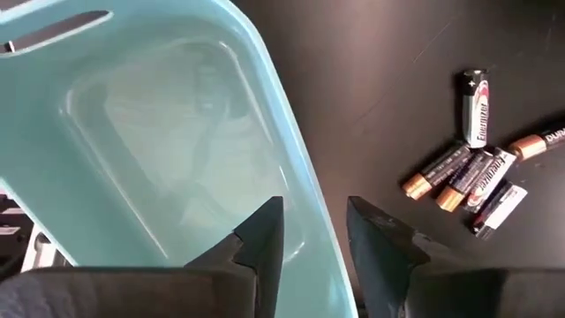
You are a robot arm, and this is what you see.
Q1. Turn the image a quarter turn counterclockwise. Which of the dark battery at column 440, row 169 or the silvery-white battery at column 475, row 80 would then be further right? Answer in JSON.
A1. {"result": "the dark battery"}

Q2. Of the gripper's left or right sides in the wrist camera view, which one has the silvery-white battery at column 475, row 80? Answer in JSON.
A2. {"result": "right"}

